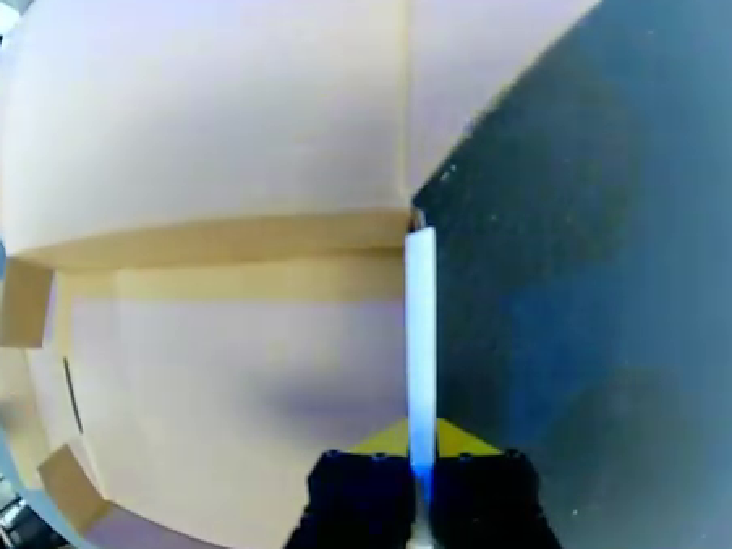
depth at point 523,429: 99 millimeters
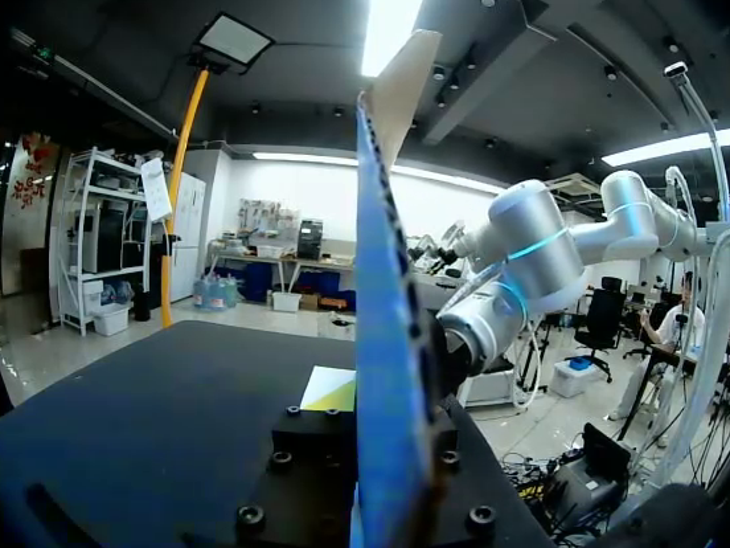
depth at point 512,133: 3808 millimeters
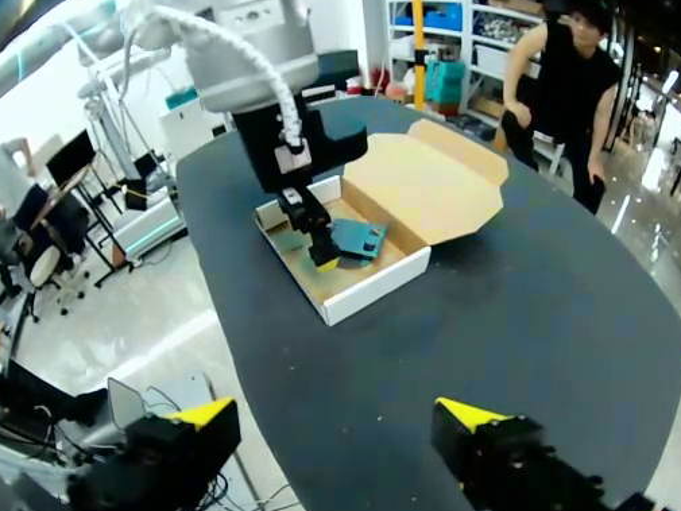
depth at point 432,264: 350 millimeters
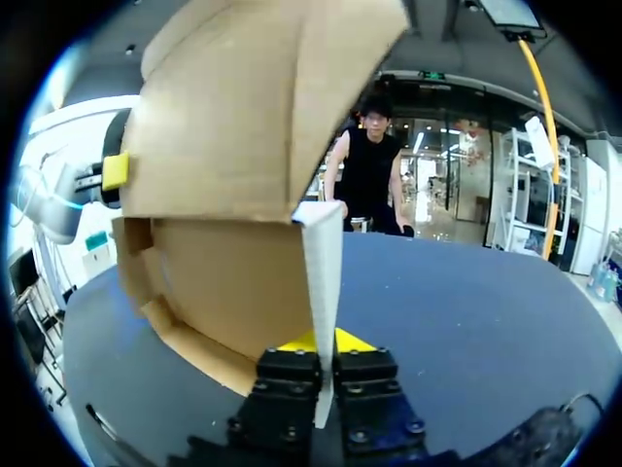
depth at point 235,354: 165 millimeters
